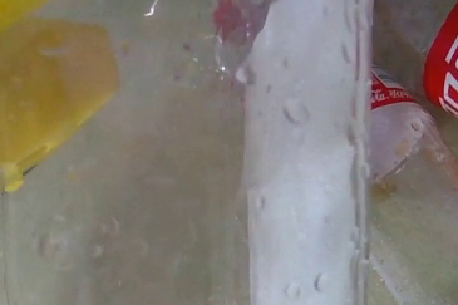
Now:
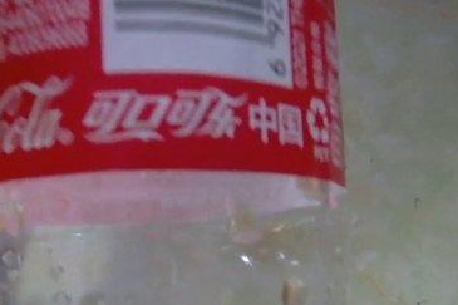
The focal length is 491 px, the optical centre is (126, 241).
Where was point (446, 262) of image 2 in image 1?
[384, 271]
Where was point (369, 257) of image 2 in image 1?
hidden
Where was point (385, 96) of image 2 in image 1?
hidden
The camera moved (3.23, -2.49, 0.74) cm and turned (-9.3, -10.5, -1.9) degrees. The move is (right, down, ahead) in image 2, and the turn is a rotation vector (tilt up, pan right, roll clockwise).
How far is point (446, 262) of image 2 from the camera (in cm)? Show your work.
Match in image 1: (384, 271)
Lens distortion: small
Without the rotation = (384, 271) rotated by (9.3, 10.5, 1.9) degrees = (513, 201)
Parallax in x = 513 − 446 = 67 px
Pixels from centre = 513 − 126 = 387 px
Depth = (focal length × move right − pixels from centre × move ahead) ÷ parallax = (491 × 3.23 − 387 × 0.74) ÷ 67 = (1585.93 − 286.38) ÷ 67 = 1299.55 ÷ 67 = 19.4 cm
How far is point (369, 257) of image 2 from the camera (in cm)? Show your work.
Match in image 1: hidden, so can't triangulate
Depth by eye ≈ 21.9 cm
